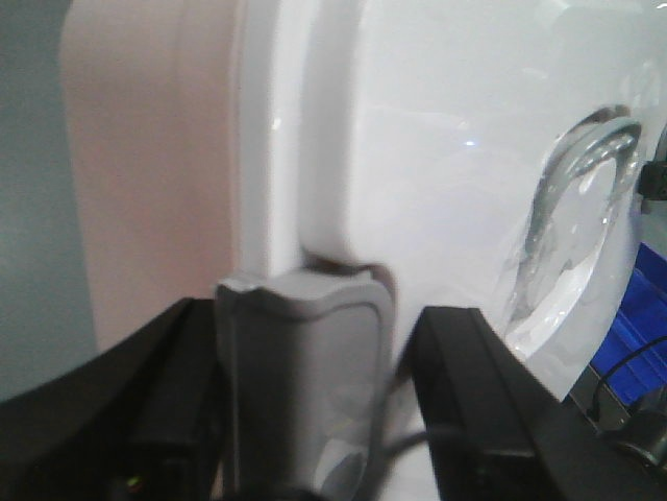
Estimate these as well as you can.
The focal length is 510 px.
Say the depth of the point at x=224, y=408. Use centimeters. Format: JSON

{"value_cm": 9.5}

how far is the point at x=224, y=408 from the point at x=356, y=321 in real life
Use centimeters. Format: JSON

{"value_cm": 2.9}

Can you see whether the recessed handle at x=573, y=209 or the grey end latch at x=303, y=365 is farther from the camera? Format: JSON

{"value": "recessed handle"}

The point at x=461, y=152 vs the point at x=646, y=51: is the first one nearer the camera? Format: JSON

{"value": true}

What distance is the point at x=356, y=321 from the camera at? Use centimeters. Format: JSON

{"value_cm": 9.5}

